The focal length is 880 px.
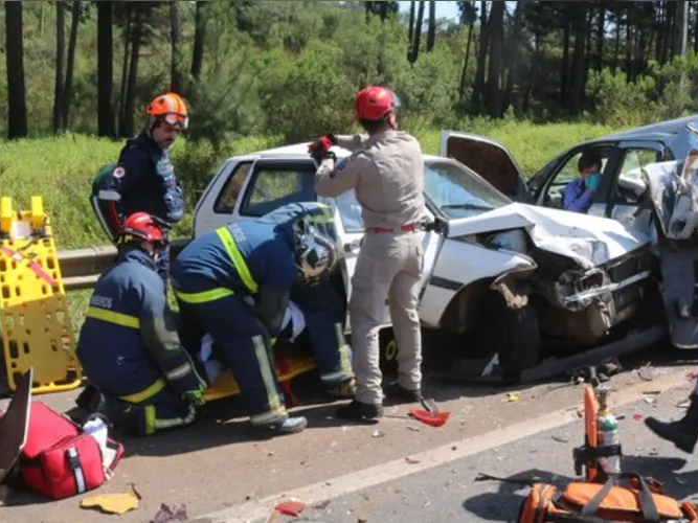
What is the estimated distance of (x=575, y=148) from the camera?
9291mm

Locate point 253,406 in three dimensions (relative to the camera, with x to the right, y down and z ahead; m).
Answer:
(-0.58, 0.88, 5.30)

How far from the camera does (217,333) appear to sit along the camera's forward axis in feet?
17.5

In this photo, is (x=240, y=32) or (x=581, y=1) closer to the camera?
(x=240, y=32)

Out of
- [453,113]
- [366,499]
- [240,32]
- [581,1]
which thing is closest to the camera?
[366,499]

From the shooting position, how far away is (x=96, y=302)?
5.27 m

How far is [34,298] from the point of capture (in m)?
6.27

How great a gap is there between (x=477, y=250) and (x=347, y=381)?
1.25 metres

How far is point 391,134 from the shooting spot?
220 inches

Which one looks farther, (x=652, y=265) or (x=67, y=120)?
(x=67, y=120)

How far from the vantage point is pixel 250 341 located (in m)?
5.29

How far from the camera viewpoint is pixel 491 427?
5534mm

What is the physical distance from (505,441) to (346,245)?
5.75 feet

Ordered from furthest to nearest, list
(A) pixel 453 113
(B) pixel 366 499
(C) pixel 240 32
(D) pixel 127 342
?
1. (A) pixel 453 113
2. (C) pixel 240 32
3. (D) pixel 127 342
4. (B) pixel 366 499

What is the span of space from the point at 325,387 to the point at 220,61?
910 cm

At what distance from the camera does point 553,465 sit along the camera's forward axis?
4.81 m

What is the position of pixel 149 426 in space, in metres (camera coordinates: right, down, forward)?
(-1.21, 1.00, 5.32)

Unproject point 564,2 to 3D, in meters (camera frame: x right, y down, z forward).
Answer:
(11.58, -13.92, 47.09)

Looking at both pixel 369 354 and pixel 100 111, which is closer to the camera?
pixel 369 354

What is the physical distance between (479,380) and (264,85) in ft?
30.6

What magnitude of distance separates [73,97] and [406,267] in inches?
1127

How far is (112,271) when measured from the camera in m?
5.29

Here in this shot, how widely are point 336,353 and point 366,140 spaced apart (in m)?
1.40
